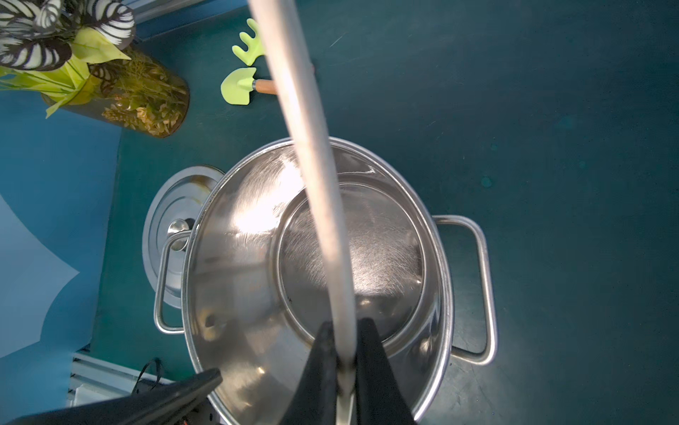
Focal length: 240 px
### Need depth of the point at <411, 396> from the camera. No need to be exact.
201 millimetres

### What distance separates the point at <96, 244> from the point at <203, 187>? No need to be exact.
315 millimetres

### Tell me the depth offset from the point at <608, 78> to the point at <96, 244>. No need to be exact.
238 millimetres

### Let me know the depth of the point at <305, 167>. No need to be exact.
64 millimetres

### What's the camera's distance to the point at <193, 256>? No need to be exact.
258 millimetres

